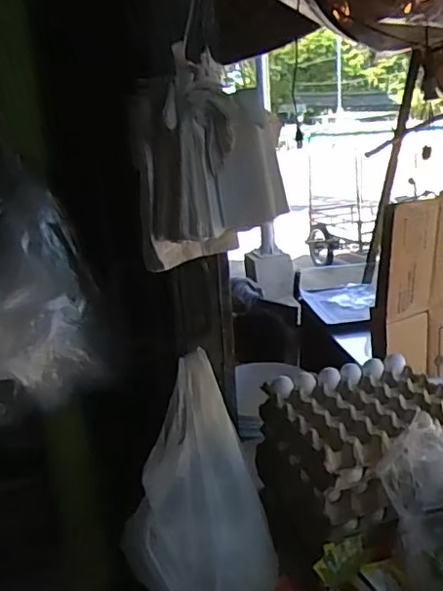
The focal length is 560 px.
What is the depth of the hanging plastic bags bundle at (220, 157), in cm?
73.2
